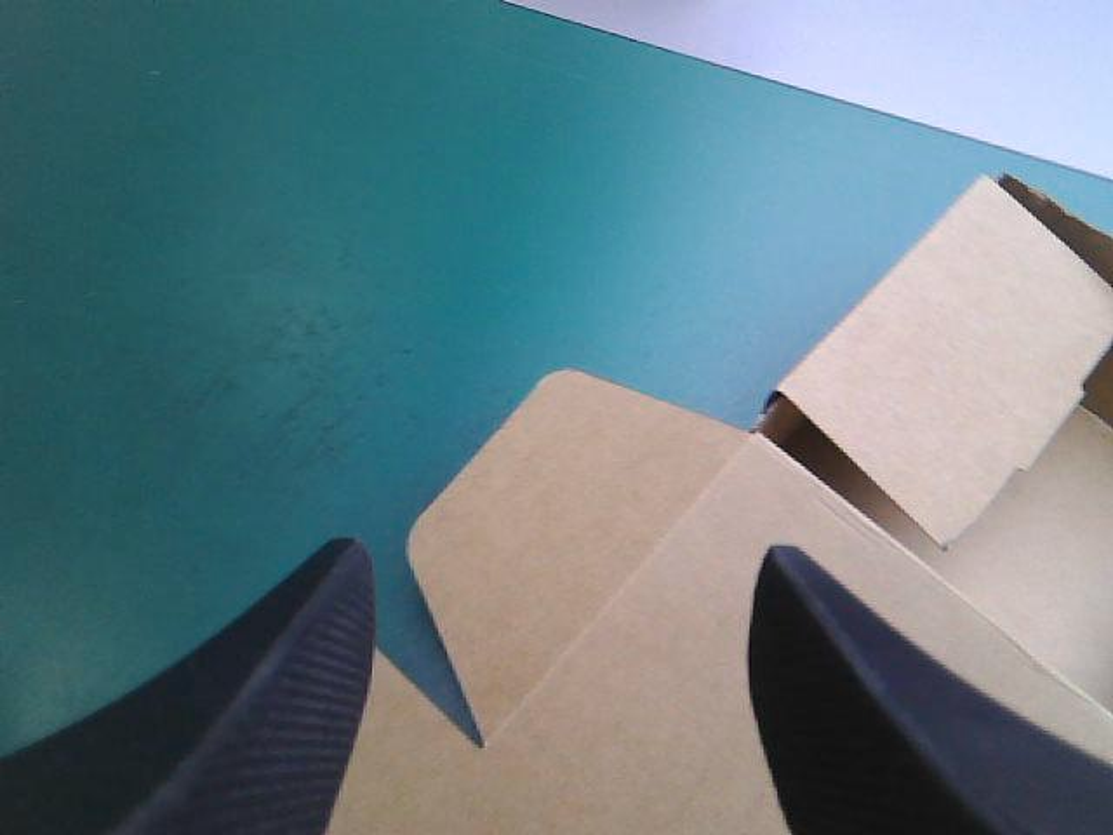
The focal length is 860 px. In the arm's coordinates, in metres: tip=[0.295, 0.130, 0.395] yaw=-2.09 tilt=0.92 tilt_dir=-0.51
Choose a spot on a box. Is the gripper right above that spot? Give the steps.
Box: at (696, 661)
Going straight down, the gripper lands at: (555, 809)
Offset right in the image: about 0.056 m
Offset up in the image: about 0.053 m
Image right, in the arm's axes = (cos(yaw), sin(yaw)) = (cos(-2.09), sin(-2.09)) = (-0.496, -0.868)
Image up, in the arm's axes = (-sin(yaw), cos(yaw)) = (0.868, -0.496)
Move = offset right * image right + offset up * image up = 0.056 * (-0.496, -0.868) + 0.053 * (0.868, -0.496) = (0.018, -0.075) m
New position = tip + move = (0.295, 0.130) + (0.018, -0.075) = (0.313, 0.055) m
Length of the move = sqrt(0.018^2 + (-0.075)^2) = 0.077 m
Lined up (within 0.02 m)? 0.077 >= 0.02, so no
